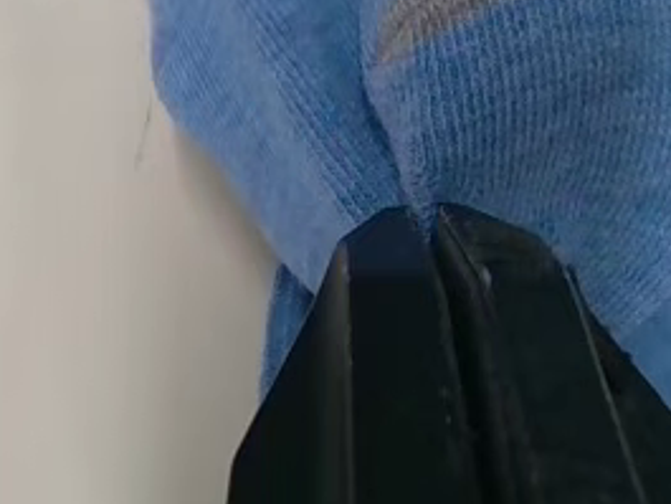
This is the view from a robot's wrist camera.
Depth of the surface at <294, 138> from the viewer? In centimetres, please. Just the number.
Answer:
11.1
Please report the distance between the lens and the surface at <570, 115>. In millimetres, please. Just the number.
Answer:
101
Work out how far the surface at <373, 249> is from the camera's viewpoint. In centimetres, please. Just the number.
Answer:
8.2
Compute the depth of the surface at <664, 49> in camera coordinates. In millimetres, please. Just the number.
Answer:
103
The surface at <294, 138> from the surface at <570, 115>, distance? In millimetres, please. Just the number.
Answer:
30
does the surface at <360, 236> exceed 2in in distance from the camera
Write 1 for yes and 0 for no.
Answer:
1
